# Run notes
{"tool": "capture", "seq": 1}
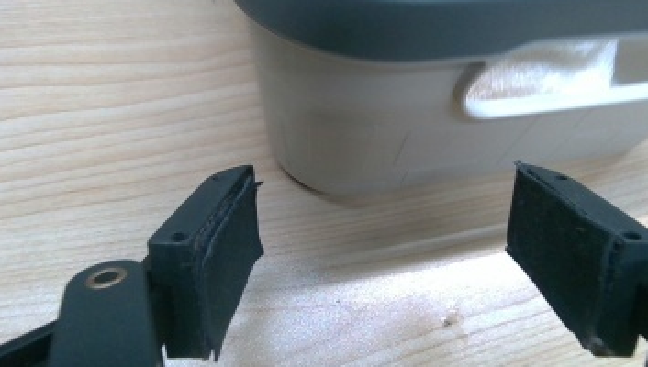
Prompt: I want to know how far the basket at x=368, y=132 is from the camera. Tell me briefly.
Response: Roughly 11 centimeters.

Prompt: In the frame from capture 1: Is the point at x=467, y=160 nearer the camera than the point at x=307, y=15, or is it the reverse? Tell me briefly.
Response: It's the point at x=307, y=15.

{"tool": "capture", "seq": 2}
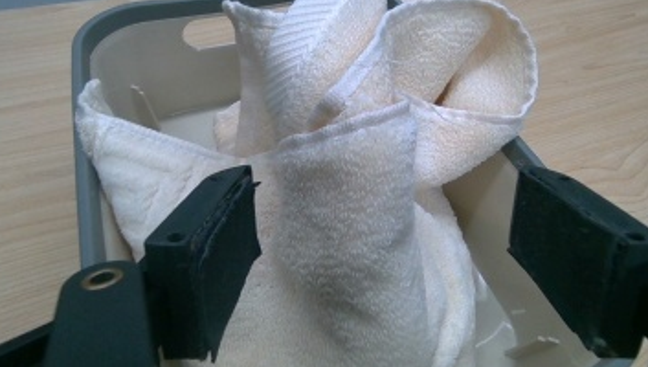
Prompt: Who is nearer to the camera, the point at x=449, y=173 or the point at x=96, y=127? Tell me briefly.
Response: The closer one is the point at x=96, y=127.

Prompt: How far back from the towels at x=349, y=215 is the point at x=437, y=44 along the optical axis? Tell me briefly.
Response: 6 centimeters behind.

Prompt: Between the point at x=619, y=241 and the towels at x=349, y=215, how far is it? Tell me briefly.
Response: About 7 centimeters, straight-line.

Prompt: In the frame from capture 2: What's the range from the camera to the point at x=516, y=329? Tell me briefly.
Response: Close to 22 centimeters.

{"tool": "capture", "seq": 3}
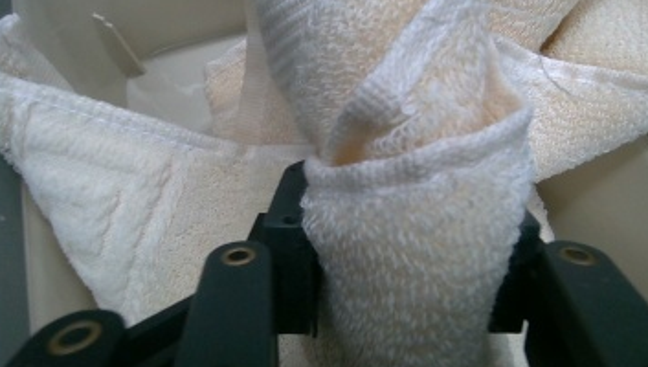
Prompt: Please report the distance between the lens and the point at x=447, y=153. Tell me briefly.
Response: It's roughly 7 centimeters from the lens.

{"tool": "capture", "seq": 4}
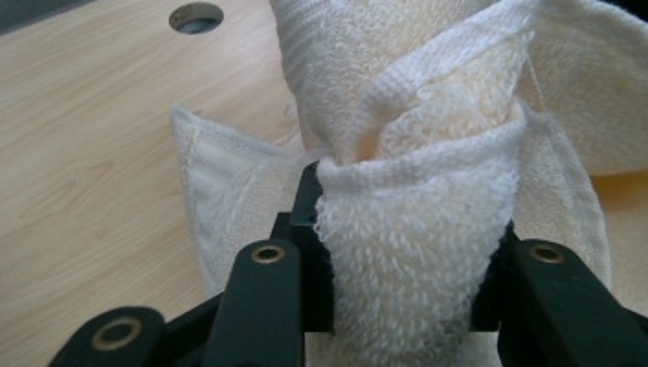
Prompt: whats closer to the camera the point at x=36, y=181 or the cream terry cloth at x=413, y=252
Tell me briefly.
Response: The cream terry cloth at x=413, y=252.

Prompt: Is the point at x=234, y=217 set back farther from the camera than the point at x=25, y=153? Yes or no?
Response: no

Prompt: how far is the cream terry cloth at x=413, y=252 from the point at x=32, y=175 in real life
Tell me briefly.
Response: About 29 centimeters apart.

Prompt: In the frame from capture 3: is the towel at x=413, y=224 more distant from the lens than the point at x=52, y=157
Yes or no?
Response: no

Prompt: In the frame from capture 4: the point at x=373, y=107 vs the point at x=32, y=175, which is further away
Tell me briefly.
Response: The point at x=32, y=175 is further away.

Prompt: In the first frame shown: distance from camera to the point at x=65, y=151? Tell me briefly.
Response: 15 centimeters from the camera.

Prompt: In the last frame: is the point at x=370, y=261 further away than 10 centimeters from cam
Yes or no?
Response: no

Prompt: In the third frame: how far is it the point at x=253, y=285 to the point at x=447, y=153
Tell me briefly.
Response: That's roughly 4 centimeters.

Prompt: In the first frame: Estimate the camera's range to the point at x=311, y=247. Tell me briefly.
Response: It's about 14 centimeters away.

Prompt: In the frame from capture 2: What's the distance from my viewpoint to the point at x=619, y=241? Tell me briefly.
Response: It's roughly 7 centimeters from the lens.

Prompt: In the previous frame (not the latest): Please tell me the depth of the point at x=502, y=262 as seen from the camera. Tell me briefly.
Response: The camera is 7 centimeters from the point at x=502, y=262.

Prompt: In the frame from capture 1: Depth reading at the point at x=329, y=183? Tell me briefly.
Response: 14 centimeters or so.

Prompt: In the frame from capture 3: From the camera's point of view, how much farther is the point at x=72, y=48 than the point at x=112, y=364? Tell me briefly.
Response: 12 centimeters behind.

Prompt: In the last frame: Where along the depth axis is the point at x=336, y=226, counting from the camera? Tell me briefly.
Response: The camera is 8 centimeters from the point at x=336, y=226.

